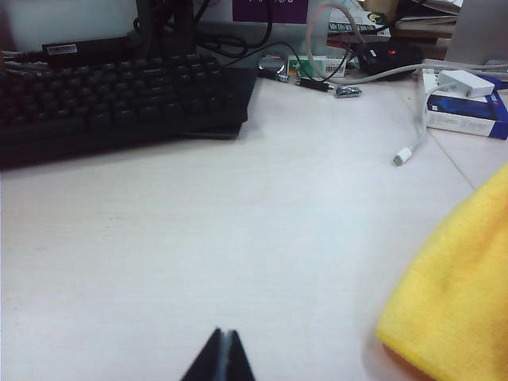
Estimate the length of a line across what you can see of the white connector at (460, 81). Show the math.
Real span ≈ 6.8 cm
Opposite edges: (441, 72), (489, 94)
Apparent span = √((489 - 441)² + (94 - 72)²) = 53 px
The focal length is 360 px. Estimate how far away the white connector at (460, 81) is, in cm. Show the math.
Distance from the camera = focal length · real span / apparent span = 360 · 6.8 / 53 = 46.2 cm
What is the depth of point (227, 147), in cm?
40.3
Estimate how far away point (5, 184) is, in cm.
34.1
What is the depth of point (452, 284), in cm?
20.8
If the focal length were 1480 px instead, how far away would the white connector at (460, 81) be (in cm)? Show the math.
Distance from the camera = focal length · real span / apparent span = 1480 · 6.8 / 53 = 189.9 cm
